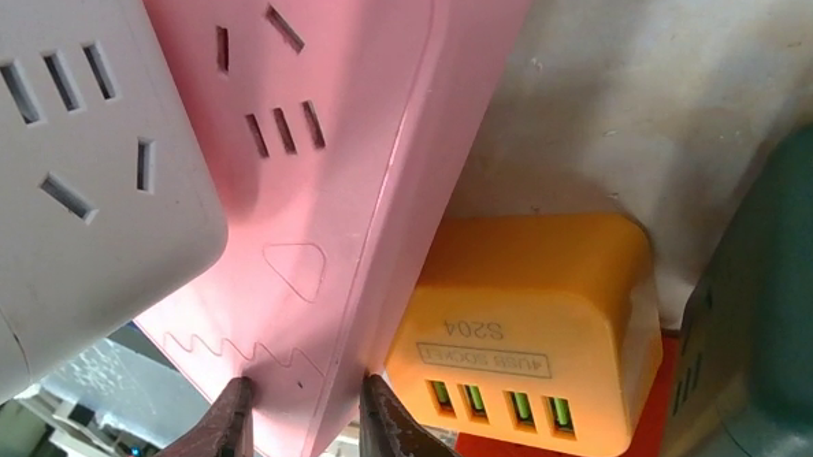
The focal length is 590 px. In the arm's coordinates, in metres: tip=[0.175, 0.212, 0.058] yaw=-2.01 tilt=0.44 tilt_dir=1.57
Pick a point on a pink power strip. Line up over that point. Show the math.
Pink power strip: pixel (338, 60)
Where the gripper would land: (313, 379)
Offset right in the image: about -0.002 m
Offset up in the image: about 0.084 m
Image right, in the arm's axes = (cos(yaw), sin(yaw)) = (cos(-2.01), sin(-2.01)) = (-0.425, -0.905)
Image up, in the arm's axes = (-sin(yaw), cos(yaw)) = (0.905, -0.425)
Move = offset right * image right + offset up * image up = -0.002 * (-0.425, -0.905) + 0.084 * (0.905, -0.425) = (0.077, -0.034) m
Target = tip + move = (0.175, 0.212) + (0.077, -0.034) = (0.252, 0.178) m
Distance to move = sqrt(0.077^2 + (-0.034)^2) = 0.084 m
Lined up before moving (within 0.02 m)? 0.084 >= 0.02, so no
